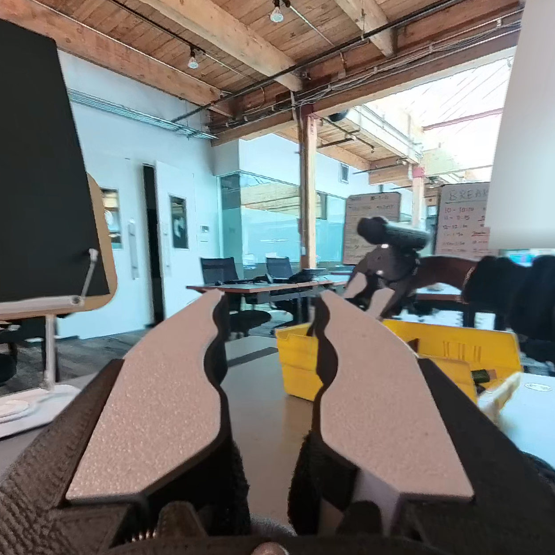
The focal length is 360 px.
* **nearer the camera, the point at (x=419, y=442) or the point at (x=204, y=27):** the point at (x=419, y=442)
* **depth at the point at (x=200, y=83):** 5.33 metres
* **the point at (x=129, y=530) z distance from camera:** 0.05 metres
